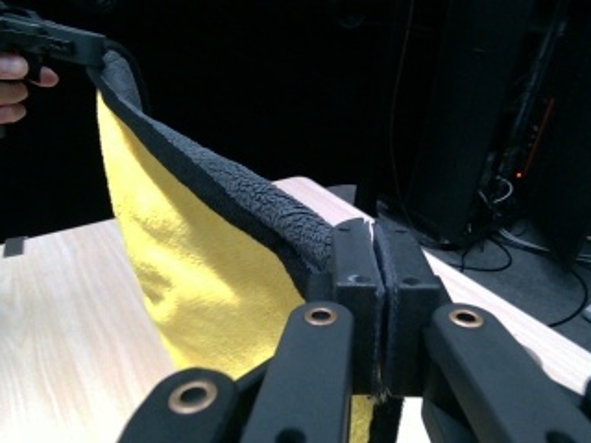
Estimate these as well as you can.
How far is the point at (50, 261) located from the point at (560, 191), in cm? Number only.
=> 191.3
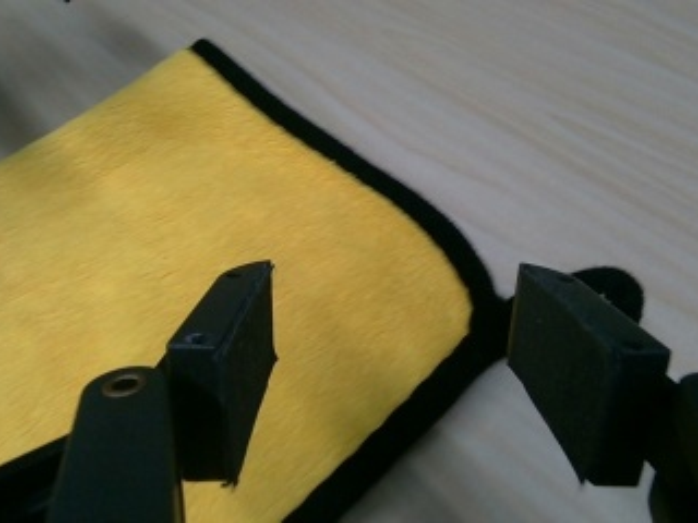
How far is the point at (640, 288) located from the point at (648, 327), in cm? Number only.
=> 1.4
